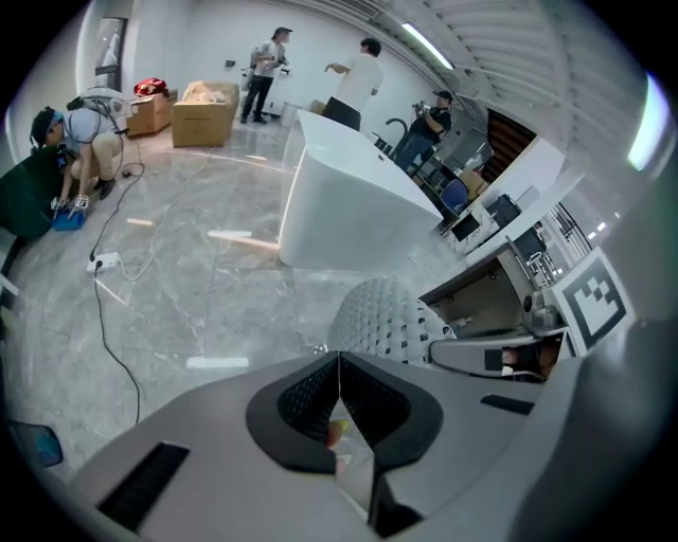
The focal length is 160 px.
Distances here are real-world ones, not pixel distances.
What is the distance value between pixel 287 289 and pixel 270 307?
129 mm

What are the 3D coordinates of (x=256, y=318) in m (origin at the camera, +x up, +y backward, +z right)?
(-0.196, -0.650, -0.355)

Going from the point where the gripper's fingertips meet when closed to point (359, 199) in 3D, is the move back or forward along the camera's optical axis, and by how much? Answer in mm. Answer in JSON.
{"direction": "forward", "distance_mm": 454}

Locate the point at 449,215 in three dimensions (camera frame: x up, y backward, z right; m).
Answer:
(0.943, -2.190, 1.801)

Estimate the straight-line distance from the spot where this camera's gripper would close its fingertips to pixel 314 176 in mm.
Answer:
531

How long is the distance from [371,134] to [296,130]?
3530 millimetres

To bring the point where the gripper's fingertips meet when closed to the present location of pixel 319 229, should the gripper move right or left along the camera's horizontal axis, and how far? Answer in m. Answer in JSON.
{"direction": "left", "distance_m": 0.085}

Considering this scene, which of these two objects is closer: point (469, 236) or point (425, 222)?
point (425, 222)

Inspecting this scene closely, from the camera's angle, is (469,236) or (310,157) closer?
(310,157)

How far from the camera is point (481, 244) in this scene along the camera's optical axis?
2.155 m

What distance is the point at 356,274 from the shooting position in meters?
1.049

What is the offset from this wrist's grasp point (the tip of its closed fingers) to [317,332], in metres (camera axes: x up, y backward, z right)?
(-0.230, -0.626, -0.105)

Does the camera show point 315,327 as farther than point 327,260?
No

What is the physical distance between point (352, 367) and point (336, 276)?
34.72 inches

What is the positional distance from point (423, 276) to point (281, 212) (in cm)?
134.7

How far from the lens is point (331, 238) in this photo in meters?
0.728

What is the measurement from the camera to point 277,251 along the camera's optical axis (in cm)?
87.9

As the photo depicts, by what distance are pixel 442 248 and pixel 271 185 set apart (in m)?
2.331

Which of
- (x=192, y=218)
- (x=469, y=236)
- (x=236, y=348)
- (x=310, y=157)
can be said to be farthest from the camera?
(x=469, y=236)

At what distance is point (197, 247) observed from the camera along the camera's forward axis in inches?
26.44

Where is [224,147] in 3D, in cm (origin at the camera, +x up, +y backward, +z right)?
(135.3, -123.1, -121.3)

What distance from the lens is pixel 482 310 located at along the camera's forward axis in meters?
0.706

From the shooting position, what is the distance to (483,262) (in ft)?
1.348

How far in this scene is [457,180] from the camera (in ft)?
6.563

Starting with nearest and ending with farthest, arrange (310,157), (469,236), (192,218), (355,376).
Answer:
(355,376)
(310,157)
(192,218)
(469,236)

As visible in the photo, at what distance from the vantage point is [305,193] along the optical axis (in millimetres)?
536

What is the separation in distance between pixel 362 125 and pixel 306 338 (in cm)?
444.4
